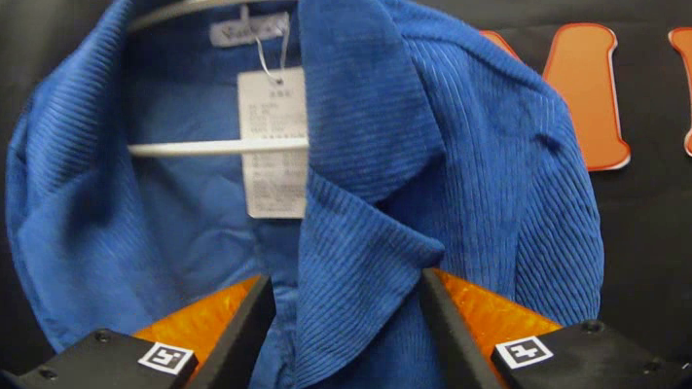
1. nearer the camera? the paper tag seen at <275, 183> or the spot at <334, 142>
The spot at <334, 142>.
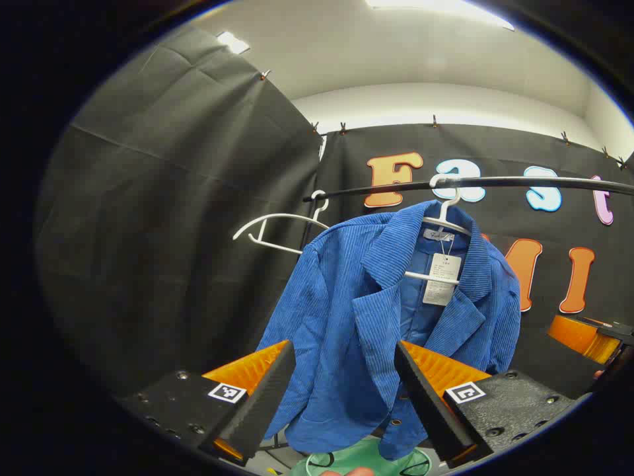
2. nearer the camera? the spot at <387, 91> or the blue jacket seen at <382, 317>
The blue jacket seen at <382, 317>.
